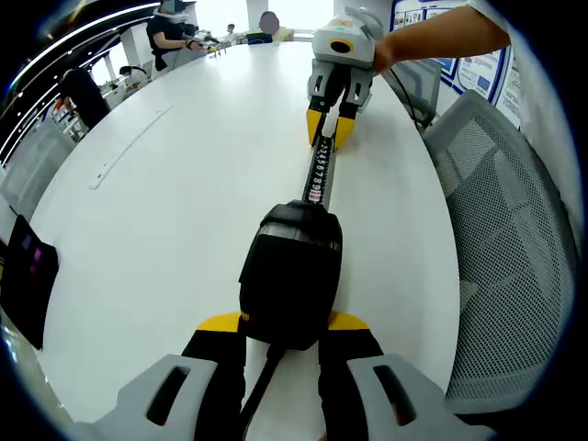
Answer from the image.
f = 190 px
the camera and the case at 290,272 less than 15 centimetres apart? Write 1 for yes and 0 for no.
1
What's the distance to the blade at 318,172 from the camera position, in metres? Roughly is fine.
0.21
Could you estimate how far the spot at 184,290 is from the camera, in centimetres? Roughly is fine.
16
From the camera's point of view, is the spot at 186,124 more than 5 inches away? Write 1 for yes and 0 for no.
1
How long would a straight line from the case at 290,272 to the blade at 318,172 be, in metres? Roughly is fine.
0.16
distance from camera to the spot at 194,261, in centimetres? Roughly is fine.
17
